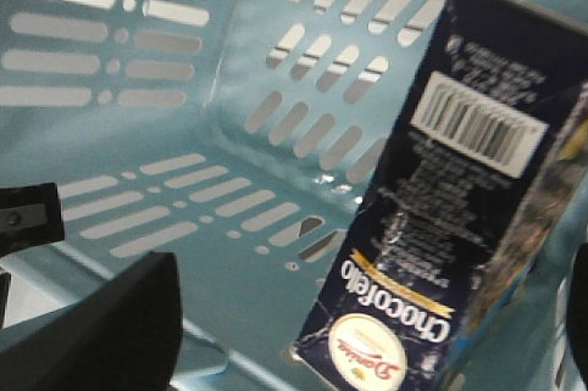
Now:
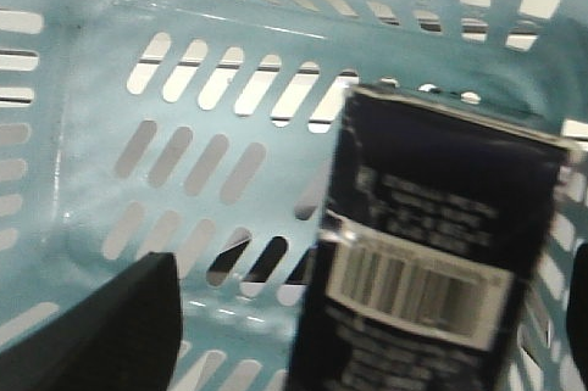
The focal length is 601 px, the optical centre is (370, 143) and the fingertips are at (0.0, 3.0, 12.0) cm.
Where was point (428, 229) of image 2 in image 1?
[491, 84]
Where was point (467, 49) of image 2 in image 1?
[583, 0]
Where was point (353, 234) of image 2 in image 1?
[437, 82]
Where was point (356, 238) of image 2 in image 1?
[439, 84]
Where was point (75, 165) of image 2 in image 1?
[236, 52]
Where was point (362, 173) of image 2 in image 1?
[452, 39]
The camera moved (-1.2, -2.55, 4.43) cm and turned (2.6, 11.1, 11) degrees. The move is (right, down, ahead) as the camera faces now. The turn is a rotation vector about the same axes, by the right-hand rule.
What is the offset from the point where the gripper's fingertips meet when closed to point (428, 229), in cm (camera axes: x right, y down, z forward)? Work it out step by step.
In image 1: (491, 84)
Lens distortion: small
Without the rotation = (491, 84) rotated by (-2.6, -11.1, -11) degrees = (363, 102)
Disparity in y = 102 - 229 = -127 px
Pixels from centre = 102 - 143 = -41 px
Depth = (focal length · move down - pixels from centre · move ahead) / disparity = (601 · (-2.55) - (-41) · 4.43) / (-127) = (-1532.55 - (-181.63)) / (-127) = -1350.92 / (-127) = 10.6 cm
Right of the camera = (x - centre x) · depth / focal length = (428 - 370) · 10.6 / 601 = 1.0 cm
Down from the camera = (y - centre y) · depth / focal length = (229 - 143) · 10.6 / 601 = 1.5 cm
Offset = (right, down, depth) - fingertips = (1.0, 1.5, 10.6) - (0.0, 3.0, 12.0) = (1.0, -1.5, -1.4) cm
Between the fingers? no
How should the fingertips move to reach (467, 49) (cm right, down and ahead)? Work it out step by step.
In image 1: (583, 0)
Lens distortion: small
Without the rotation = (583, 0) rotated by (-2.6, -11.1, -11) degrees = (432, 9)
Disparity in y = 9 - 49 = -40 px
Pixels from centre = 9 - 143 = -134 px
Depth = (focal length · move down - pixels from centre · move ahead) / disparity = (601 · (-2.55) - (-134) · 4.43) / (-40) = (-1532.55 - (-593.62)) / (-40) = -938.93 / (-40) = 23.5 cm
Right of the camera = (x - centre x) · depth / focal length = (467 - 370) · 23.5 / 601 = 3.8 cm
Down from the camera = (y - centre y) · depth / focal length = (49 - 143) · 23.5 / 601 = -3.7 cm
Offset = (right, down, depth) - fingertips = (3.8, -3.7, 23.5) - (0.0, 3.0, 12.0) = (3.8, -6.7, 11.5) cm
Between the fingers? no
